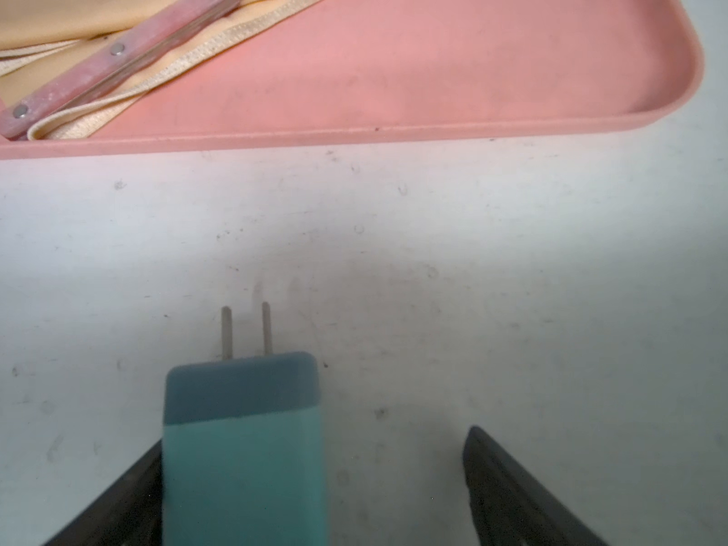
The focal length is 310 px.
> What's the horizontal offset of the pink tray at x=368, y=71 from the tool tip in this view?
19 mm to the right.
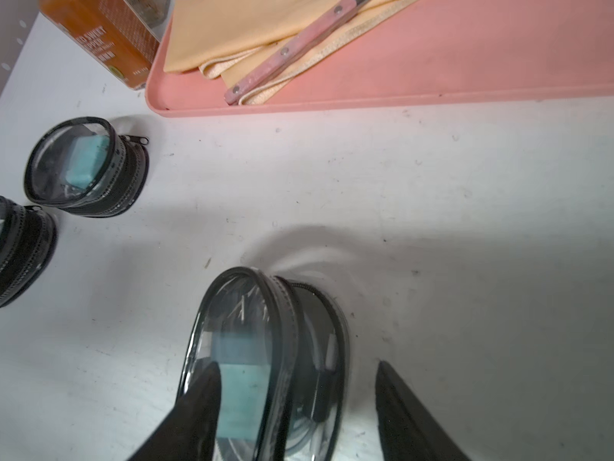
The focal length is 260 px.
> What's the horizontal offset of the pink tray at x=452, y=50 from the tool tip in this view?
97 mm to the right.
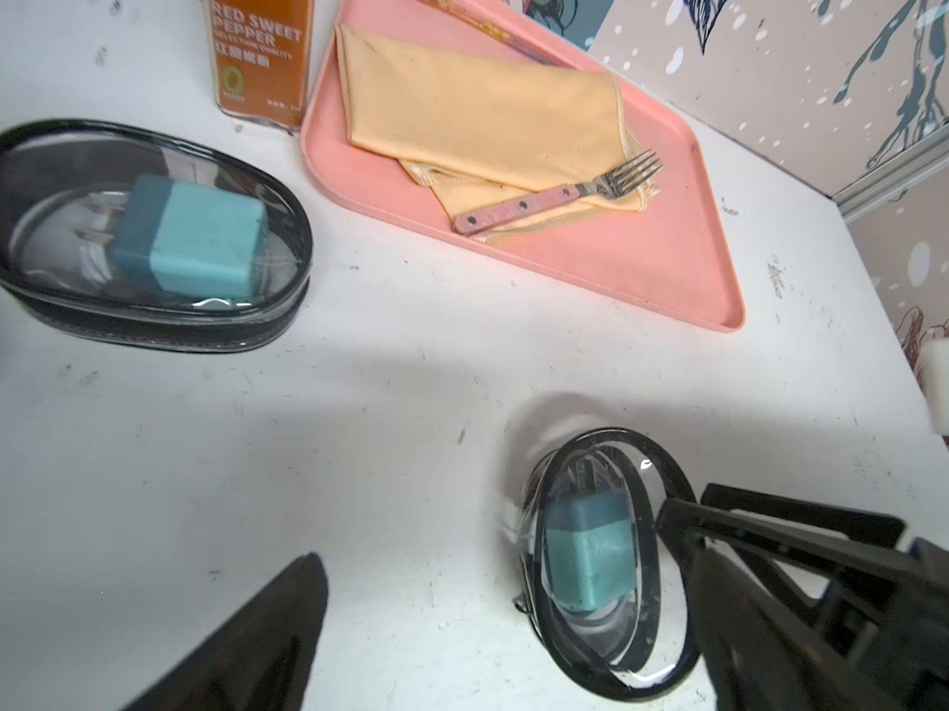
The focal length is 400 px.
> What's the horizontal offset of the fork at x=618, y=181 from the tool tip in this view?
100 mm to the right.
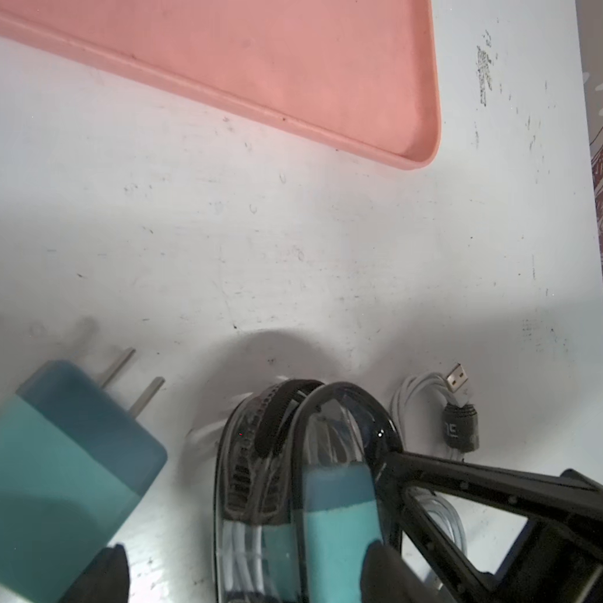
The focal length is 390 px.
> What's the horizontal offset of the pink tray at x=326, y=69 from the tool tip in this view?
41 mm to the right.
